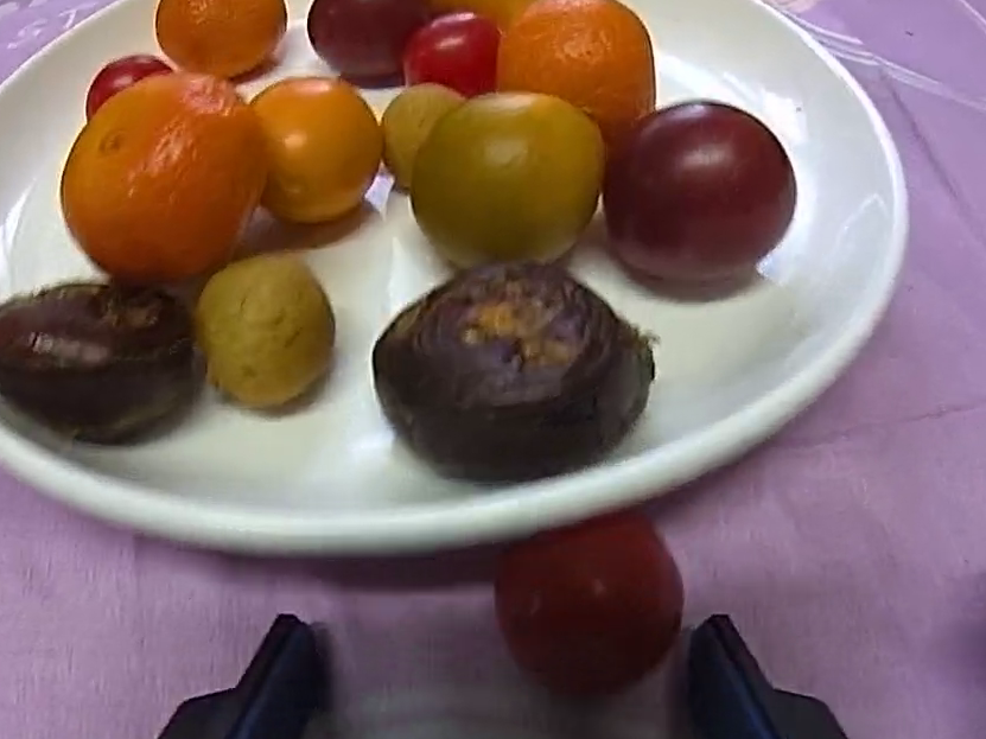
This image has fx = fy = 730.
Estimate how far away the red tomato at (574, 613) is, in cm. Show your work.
Actual span ≈ 2.8 cm
Edge pixels: (503, 634), (681, 583)
Span in pixels = sqrt((681 - 503)^2 + (634 - 583)^2) = 185 px
Depth = focal length * actual span / span in pixels = 730 * 2.8 / 185 = 11.0 cm
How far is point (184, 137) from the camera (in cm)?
11.3
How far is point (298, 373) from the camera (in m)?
0.128
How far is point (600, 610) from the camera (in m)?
0.103
